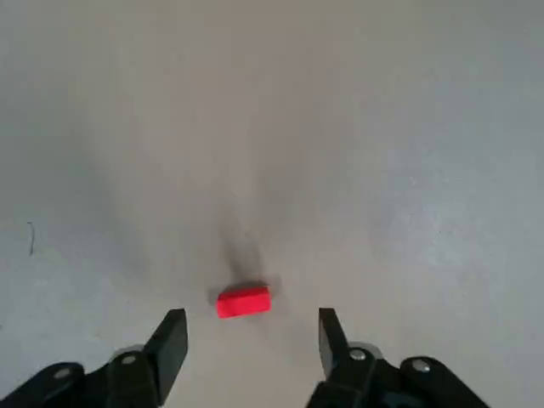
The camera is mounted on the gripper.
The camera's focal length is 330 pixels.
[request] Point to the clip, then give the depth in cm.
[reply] No clip in this image
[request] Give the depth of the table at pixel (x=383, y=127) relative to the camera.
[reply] 19.3 cm
